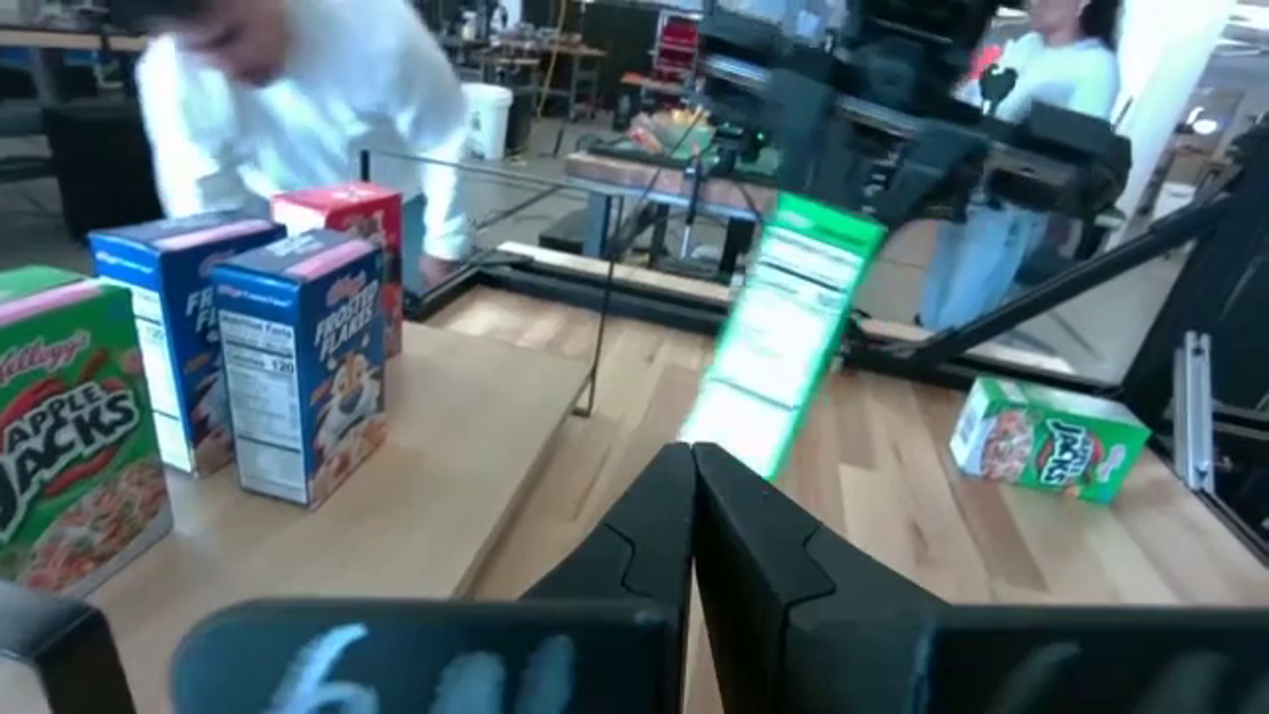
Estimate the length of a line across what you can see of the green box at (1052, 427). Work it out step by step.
True size ≈ 8.1 cm
Edge pixels: (1039, 488), (1060, 391)
Size in the image = √((1060 − 1039)² + (488 − 391)²) = 99 px
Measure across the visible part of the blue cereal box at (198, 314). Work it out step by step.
True size ≈ 12.9 cm
Edge pixels: (184, 219), (223, 467)
Size in the image = √((223 − 184)² + (467 − 219)²) = 251 px
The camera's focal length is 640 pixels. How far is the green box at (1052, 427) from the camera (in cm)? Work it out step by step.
Depth = focal length × true size / size in the image = 640 × 8.1 / 99 = 52.4 cm
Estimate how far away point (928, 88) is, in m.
0.29
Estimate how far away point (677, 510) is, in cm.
7.8
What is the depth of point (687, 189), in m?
1.77
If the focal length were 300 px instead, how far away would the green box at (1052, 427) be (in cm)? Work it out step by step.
Depth = focal length × true size / size in the image = 300 × 8.1 / 99 = 24.5 cm
